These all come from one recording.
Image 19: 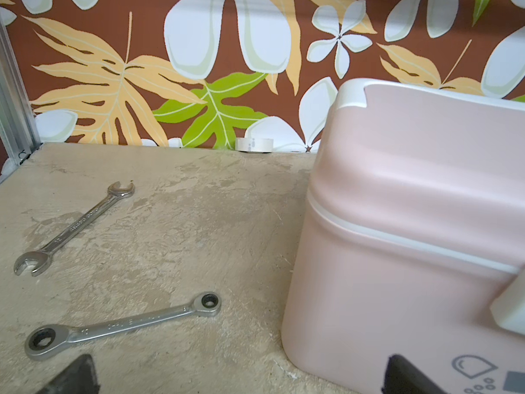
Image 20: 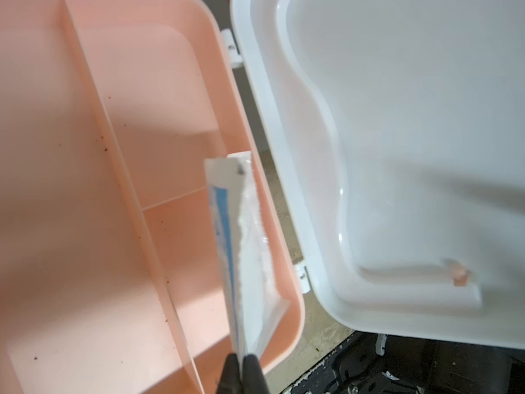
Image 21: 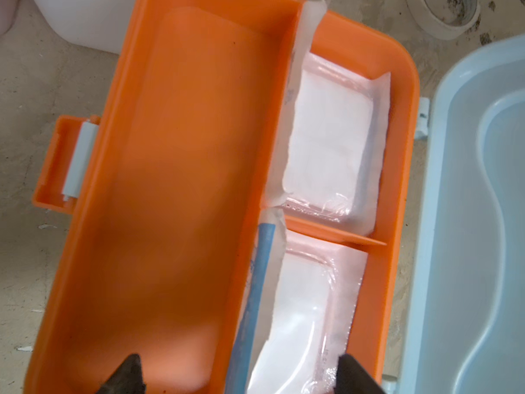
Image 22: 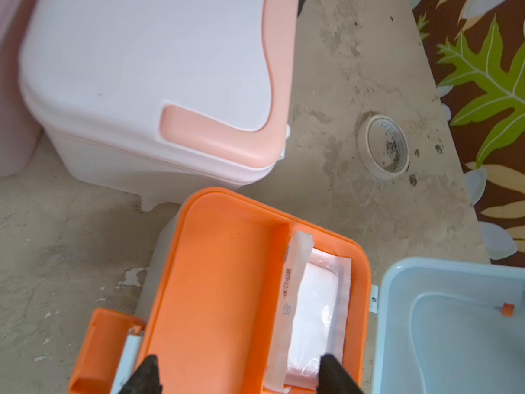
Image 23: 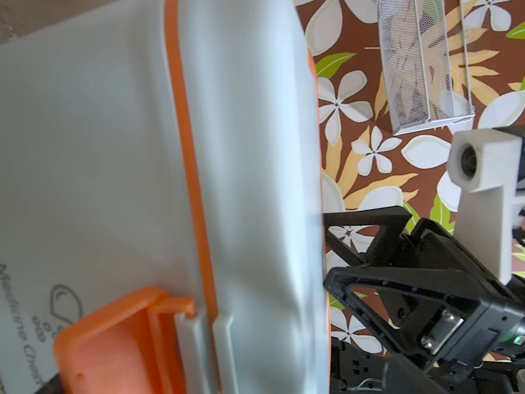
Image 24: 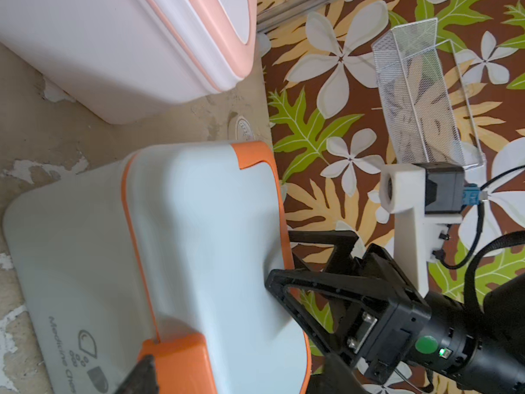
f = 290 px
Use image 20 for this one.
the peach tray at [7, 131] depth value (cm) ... 13.4
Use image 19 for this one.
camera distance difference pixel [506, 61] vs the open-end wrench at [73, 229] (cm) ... 22.1
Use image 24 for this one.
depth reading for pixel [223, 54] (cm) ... 20.8
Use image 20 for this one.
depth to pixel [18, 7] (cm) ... 13.1
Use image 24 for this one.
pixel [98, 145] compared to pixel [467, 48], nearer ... pixel [98, 145]
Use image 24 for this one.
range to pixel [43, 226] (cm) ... 16.8
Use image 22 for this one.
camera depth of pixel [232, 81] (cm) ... 18.0
